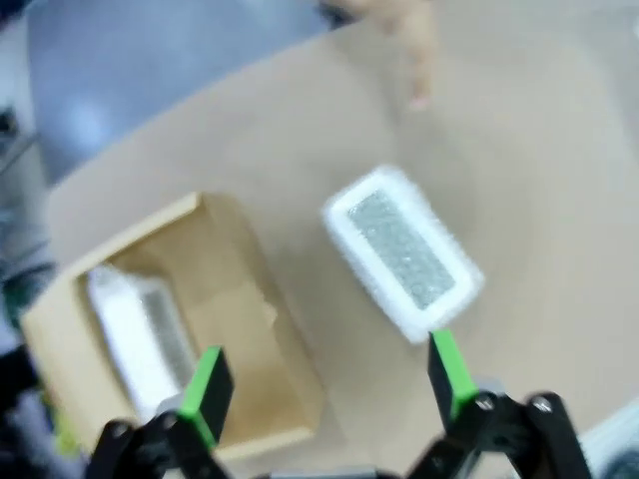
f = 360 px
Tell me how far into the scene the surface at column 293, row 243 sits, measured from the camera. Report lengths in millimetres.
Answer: ~379 mm
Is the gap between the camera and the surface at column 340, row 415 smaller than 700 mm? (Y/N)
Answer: Y
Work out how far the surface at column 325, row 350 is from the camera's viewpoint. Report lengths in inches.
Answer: ~15.0 in
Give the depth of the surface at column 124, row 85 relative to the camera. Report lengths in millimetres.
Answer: ~1348 mm
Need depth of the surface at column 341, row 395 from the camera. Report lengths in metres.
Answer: ~0.384 m
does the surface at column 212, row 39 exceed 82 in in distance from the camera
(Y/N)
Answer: N
